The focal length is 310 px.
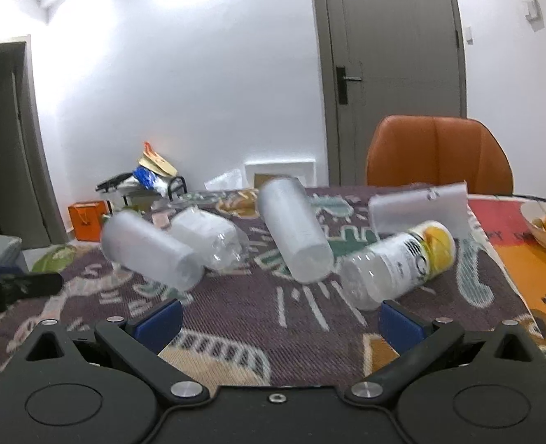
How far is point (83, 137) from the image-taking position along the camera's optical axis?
83.80 inches

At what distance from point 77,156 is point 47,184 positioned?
1.291ft

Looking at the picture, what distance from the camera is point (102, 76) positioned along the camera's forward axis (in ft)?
6.186

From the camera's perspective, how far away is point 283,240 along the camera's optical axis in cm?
35.9

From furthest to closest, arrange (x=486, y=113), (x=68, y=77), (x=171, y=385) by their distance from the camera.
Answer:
(x=68, y=77) > (x=486, y=113) > (x=171, y=385)

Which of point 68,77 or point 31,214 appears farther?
point 31,214

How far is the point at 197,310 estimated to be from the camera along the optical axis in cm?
32.2

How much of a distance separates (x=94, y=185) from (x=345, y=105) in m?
2.064

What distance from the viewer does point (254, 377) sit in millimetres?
230

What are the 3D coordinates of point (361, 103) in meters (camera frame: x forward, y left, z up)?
(1.625, -0.505, 0.683)

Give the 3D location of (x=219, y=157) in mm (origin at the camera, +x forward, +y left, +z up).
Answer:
(1951, 347, 423)

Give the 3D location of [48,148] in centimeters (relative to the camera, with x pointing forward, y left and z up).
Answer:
(213.2, 198.9, 66.6)

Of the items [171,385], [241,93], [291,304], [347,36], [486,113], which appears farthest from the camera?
[241,93]

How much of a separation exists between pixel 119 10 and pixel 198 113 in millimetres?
1094

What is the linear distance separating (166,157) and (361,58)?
4.721 ft

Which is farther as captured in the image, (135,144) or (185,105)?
(135,144)

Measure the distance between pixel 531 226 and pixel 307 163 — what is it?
4.940ft

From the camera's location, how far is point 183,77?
1.785 meters

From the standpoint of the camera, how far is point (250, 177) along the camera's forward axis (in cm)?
191.7

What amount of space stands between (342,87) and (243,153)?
0.735 meters

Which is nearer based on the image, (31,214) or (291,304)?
(291,304)

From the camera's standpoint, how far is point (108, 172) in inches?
86.73

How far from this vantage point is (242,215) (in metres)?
0.557
